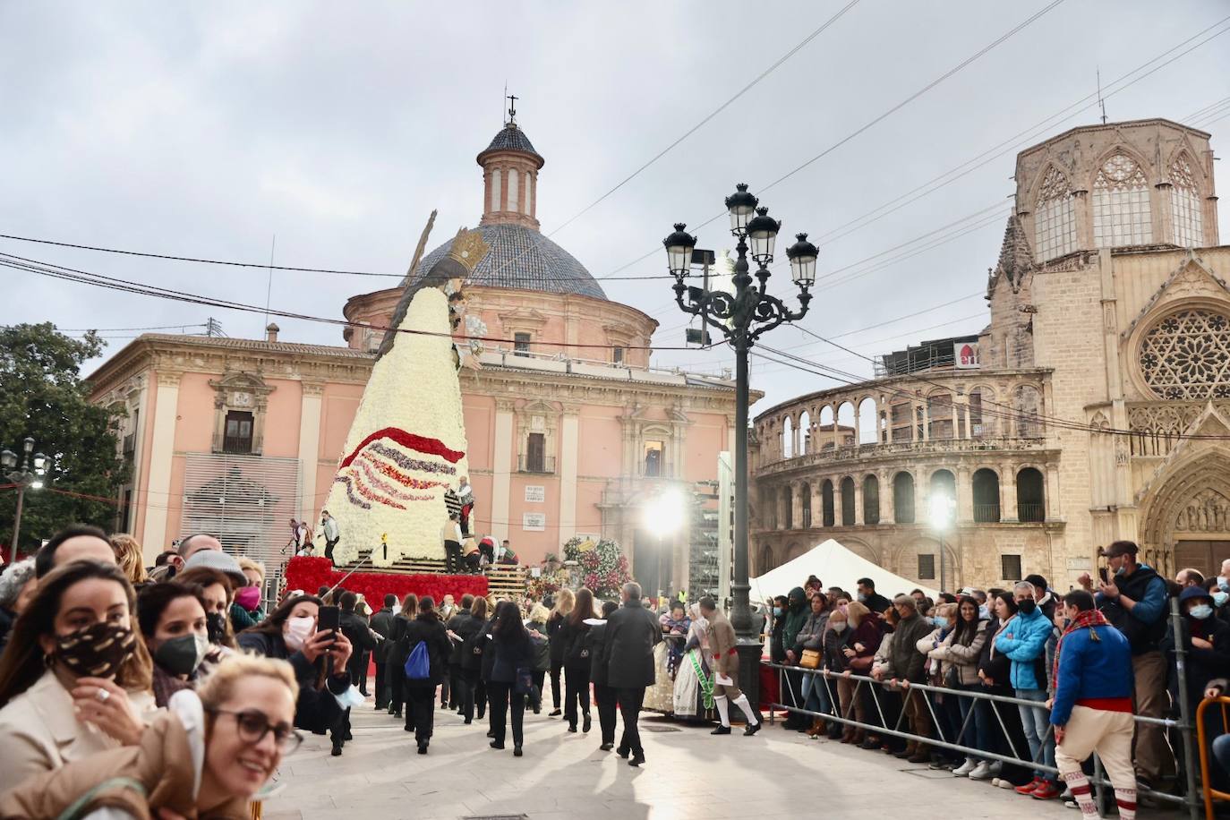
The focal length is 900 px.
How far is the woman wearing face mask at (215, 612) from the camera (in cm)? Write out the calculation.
Endpoints: (189, 569), (234, 649)
Actual size ≈ 40.0 cm
Size in the image = √((234 - 189)² + (649 - 569)²) = 92 px
Distance from the camera = focal length · actual size / size in the image = 900 · 40.0 / 92 = 391.3 cm
